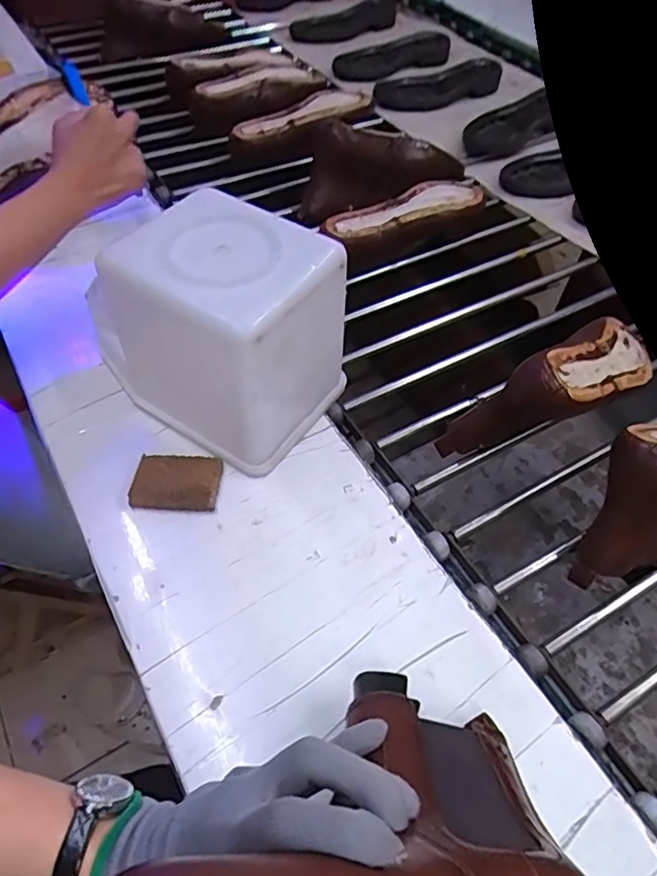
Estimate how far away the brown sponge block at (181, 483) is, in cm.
48.1
